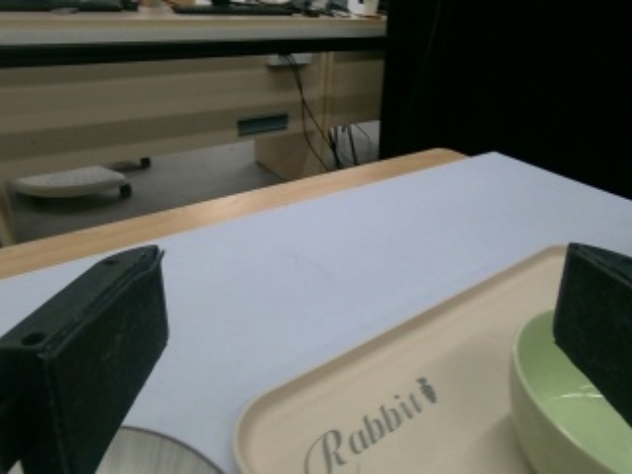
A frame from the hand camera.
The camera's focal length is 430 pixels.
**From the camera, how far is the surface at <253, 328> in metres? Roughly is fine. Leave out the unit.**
0.31

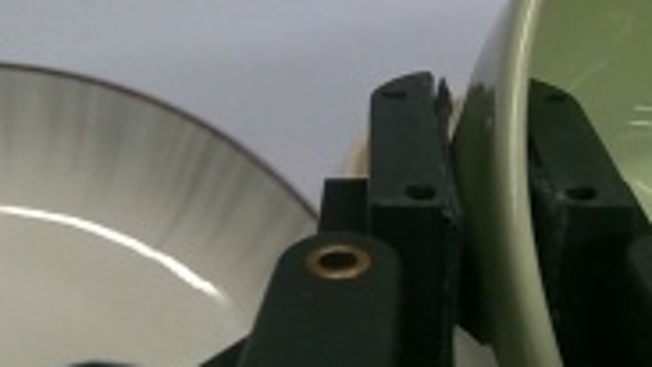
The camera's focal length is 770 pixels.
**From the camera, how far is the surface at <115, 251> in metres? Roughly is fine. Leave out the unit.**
0.18

